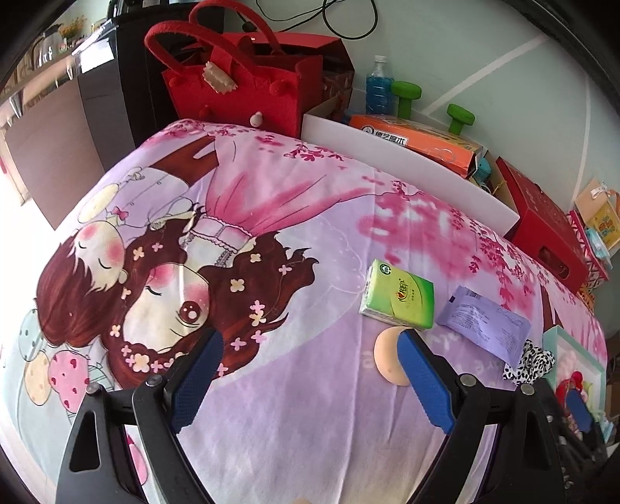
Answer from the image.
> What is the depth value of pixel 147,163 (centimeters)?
23.9 cm.
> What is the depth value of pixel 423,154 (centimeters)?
31.4 cm.
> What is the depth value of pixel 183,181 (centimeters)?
24.2 cm.
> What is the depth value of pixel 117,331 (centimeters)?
15.1 cm.
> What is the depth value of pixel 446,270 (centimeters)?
23.5 cm.
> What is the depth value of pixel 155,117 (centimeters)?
37.0 cm.
